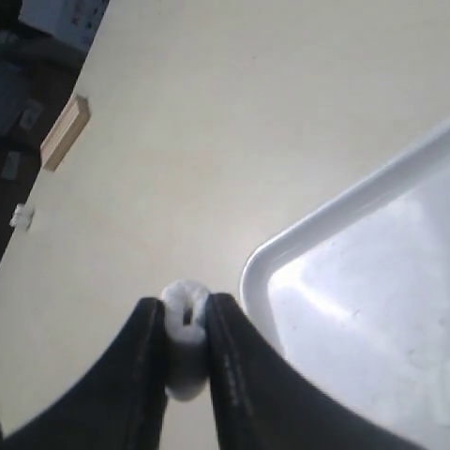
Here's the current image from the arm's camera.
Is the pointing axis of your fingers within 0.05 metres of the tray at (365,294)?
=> no
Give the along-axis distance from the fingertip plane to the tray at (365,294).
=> around 4.9 inches
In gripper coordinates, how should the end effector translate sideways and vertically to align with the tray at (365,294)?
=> 4.0 inches to the right, then 2.5 inches down
